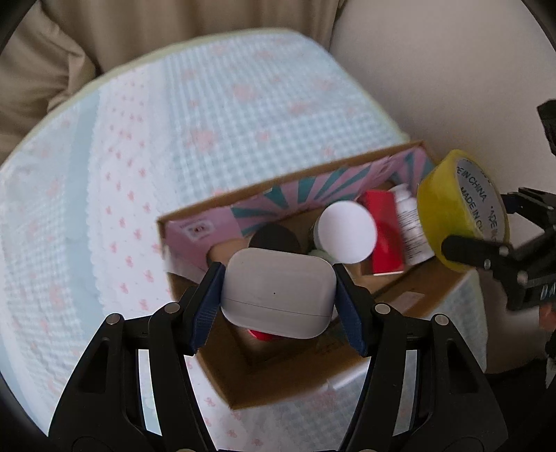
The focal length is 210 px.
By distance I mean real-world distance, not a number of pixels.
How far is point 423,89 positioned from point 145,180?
0.677 m

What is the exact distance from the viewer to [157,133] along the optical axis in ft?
1.027

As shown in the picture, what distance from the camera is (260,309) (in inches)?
3.91

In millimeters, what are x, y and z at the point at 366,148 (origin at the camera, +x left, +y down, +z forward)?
(-155, -118, 337)

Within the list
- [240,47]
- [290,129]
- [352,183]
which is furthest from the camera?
[240,47]

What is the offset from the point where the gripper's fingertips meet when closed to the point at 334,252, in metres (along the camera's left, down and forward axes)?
(-0.059, 0.003, 0.083)

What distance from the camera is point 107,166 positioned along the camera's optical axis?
286 millimetres

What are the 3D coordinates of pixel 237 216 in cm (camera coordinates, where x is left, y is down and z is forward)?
(3.9, 0.1, 21.0)

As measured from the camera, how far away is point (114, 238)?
25.4 cm

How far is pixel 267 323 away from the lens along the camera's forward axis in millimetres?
99

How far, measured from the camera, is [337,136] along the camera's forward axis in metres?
0.339

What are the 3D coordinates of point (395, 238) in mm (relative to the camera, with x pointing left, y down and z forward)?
(-157, 30, 252)

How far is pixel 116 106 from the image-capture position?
1.071 ft

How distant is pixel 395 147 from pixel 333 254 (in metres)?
0.150

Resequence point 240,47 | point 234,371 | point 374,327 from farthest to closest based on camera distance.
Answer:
point 240,47, point 234,371, point 374,327

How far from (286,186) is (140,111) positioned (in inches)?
14.10

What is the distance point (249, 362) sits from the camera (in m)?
0.214

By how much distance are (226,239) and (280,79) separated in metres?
0.338

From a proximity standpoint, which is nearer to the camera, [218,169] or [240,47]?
[218,169]

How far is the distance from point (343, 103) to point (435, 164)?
22.8 cm

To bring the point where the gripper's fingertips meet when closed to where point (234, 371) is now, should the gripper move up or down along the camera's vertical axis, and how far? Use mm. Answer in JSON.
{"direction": "down", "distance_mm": 113}

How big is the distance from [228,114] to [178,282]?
0.294 m

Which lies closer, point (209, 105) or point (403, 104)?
point (209, 105)

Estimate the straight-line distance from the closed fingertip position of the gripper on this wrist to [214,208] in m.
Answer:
0.084

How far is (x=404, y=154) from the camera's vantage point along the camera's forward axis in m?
0.240

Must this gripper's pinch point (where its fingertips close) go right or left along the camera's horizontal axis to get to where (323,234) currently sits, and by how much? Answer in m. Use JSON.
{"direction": "right", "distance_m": 0.048}

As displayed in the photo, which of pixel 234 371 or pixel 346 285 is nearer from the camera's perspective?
pixel 346 285
